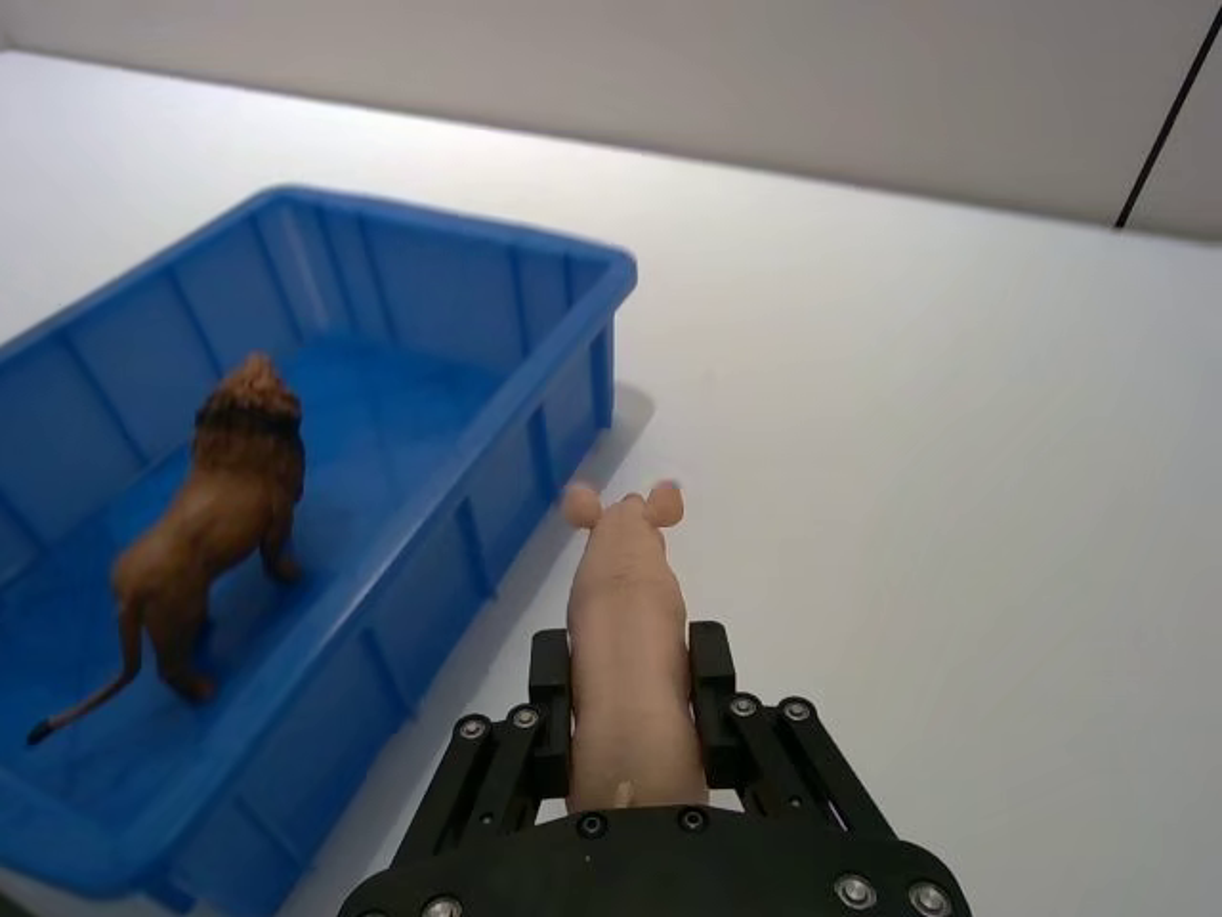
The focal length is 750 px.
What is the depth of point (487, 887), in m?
0.102
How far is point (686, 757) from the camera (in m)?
0.143
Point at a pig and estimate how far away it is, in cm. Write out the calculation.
Pixel: (625, 633)
Edge pixels: (569, 648), (685, 641)
Size in pixels = sqrt((685 - 569)^2 + (648 - 641)^2) = 116 px
Real size: about 2.5 cm
Distance from the camera = focal length * real size / size in pixels = 750 * 2.5 / 116 = 16.2 cm
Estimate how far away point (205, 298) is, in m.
0.308
